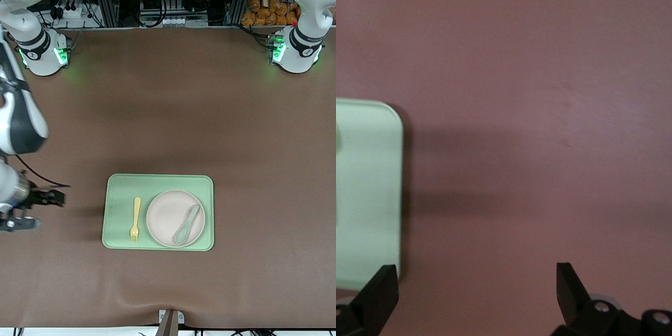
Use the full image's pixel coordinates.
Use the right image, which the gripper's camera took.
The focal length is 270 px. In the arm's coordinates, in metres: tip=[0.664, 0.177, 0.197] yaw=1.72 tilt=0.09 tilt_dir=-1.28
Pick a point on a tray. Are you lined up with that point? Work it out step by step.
Tray: at (361, 210)
Where the gripper would land: (498, 193)
Gap right in the image: about -0.197 m
Gap up in the image: about -0.025 m
Image right, in the arm's axes = (cos(yaw), sin(yaw)) = (cos(1.72), sin(1.72)) = (-0.149, 0.989)
Image up, in the arm's axes = (-sin(yaw), cos(yaw)) = (-0.989, -0.149)
Move = gap right * image right + gap up * image up = -0.197 * (-0.149, 0.989) + (-0.025) * (-0.989, -0.149) = (0.054, -0.191) m
Target = tip + move = (0.664, 0.177) + (0.054, -0.191) = (0.718, -0.014) m
Length of the move = sqrt(0.054^2 + (-0.191)^2) = 0.198 m
Lined up (within 0.02 m)? 0.198 >= 0.02, so no
